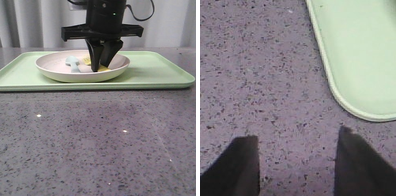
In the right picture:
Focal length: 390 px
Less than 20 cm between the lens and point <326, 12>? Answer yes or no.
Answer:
No
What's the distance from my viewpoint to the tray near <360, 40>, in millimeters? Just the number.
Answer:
319
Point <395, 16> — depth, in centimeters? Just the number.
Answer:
33.6
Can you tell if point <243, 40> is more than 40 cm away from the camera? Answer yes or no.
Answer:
No
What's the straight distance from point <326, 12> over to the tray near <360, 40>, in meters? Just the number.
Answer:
0.039
